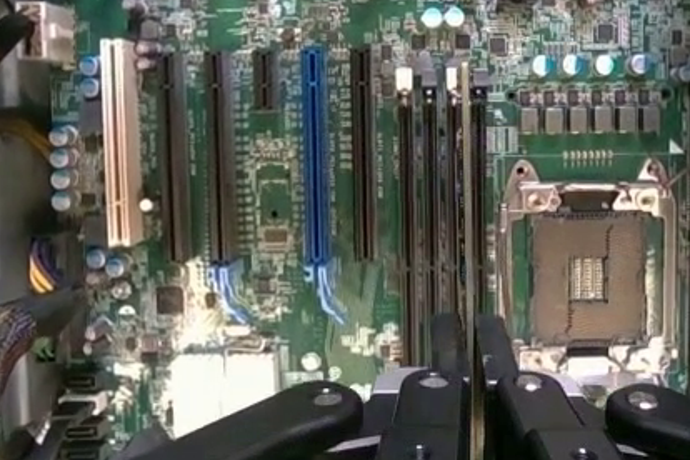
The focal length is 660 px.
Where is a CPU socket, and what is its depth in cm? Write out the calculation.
Pixel: (584, 265)
Edges: (497, 269), (675, 269)
Span in the image = 675 - 497 = 178 px
Actual span ≈ 7.8 cm
Distance = focal length · actual span / span in the image = 660 · 7.8 / 178 = 28.9 cm
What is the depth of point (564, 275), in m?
0.285
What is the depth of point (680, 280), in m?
0.287
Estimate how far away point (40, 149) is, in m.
0.282
